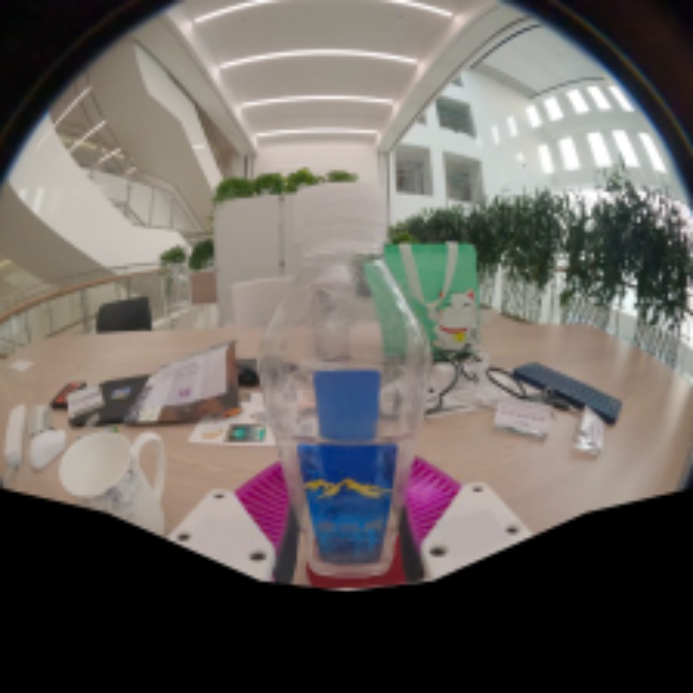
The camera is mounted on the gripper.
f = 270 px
how far away is the dark flat case @ (567, 388) from the spot at (184, 230)
[A] 6.67 metres
[B] 1.77 metres
[C] 3.43 metres

A

does the camera sit more than 0.13 metres from the wooden table @ (542, 468)
[A] No
[B] Yes

B

Guess how far the dark flat case @ (567, 388) is from the lens.
[A] 0.39 metres
[B] 0.21 metres
[C] 0.73 metres

A

